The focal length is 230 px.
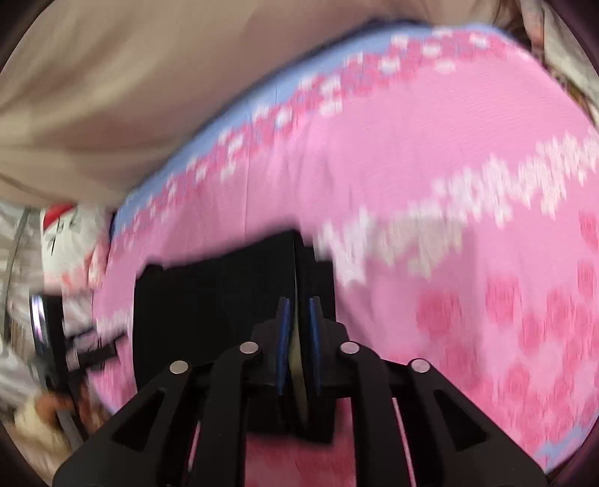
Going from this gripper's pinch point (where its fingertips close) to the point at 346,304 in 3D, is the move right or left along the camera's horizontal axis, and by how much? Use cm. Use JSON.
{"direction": "right", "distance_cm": 4.2}

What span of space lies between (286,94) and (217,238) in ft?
0.940

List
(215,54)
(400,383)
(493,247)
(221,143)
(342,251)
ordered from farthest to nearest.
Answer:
(221,143) > (215,54) > (342,251) > (493,247) > (400,383)

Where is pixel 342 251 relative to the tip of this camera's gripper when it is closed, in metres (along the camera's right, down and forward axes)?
(0.041, -0.030, 0.085)

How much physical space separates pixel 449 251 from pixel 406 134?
0.139m

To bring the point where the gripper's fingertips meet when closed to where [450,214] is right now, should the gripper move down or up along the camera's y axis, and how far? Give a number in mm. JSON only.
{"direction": "up", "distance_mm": 63}

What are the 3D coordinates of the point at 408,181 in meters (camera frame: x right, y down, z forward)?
(0.107, -0.062, 0.200)

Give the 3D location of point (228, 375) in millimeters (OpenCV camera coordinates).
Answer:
(-22, 42, 62)

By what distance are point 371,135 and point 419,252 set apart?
15.0 cm

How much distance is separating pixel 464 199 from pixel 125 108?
58.3cm

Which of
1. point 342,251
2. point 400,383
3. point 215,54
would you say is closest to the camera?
point 400,383

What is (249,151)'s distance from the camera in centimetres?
35.8

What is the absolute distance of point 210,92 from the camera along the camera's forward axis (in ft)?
1.287

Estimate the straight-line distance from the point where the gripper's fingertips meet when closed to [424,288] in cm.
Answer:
10.6

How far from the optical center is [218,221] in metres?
0.339

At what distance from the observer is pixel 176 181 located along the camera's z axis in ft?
1.624

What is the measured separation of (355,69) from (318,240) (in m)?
0.300

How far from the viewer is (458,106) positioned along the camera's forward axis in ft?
0.612

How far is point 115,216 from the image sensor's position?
790 mm

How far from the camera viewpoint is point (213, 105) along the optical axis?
1.445ft

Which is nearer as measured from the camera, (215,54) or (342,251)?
(342,251)

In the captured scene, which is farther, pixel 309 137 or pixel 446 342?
pixel 309 137

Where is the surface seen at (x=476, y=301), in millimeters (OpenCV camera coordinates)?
(139, 44, 136)

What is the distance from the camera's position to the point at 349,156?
0.805 ft

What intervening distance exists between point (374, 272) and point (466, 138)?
0.176 meters

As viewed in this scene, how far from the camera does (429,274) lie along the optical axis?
0.165 m
